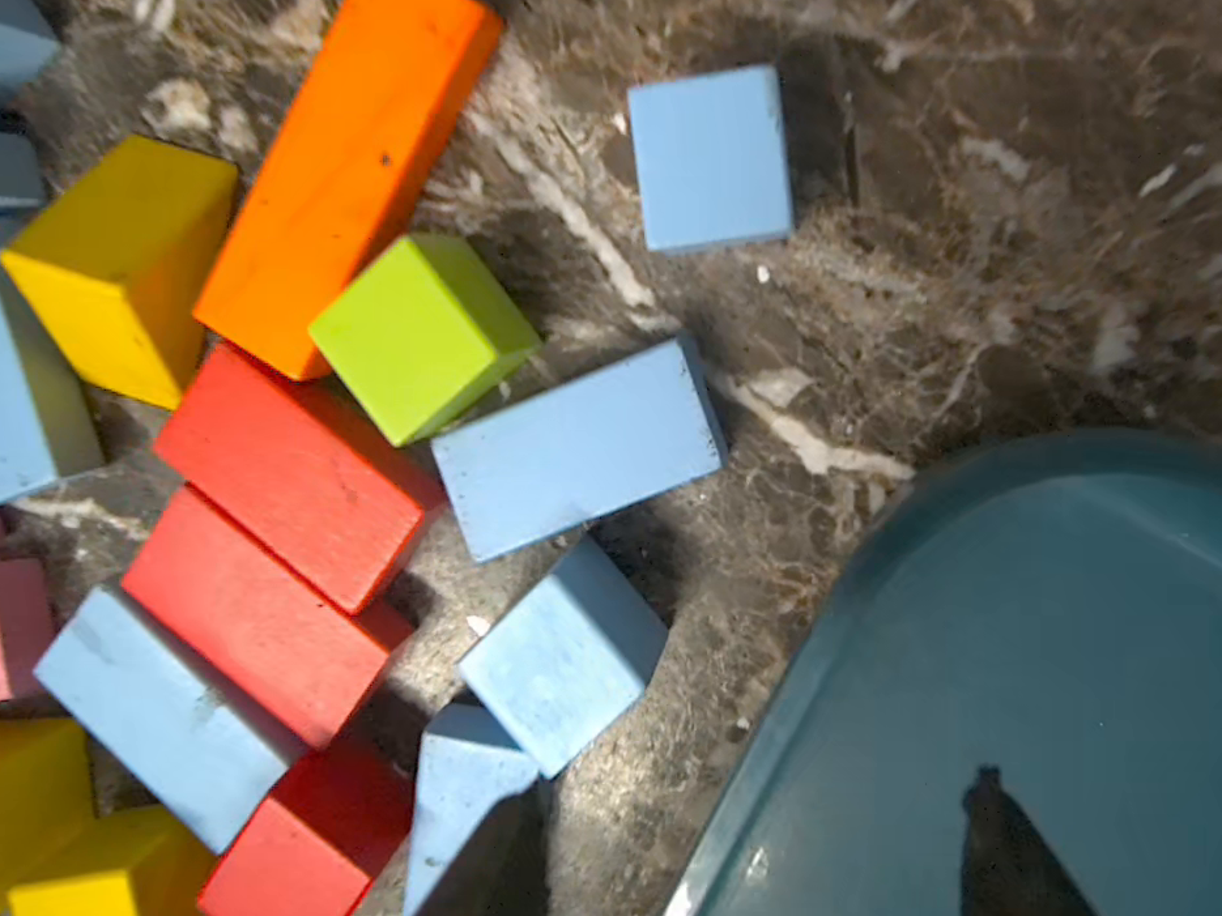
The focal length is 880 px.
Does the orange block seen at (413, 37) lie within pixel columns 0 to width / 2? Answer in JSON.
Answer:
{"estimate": "yes"}
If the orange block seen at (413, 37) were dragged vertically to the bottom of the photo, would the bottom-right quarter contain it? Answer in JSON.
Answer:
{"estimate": "no"}
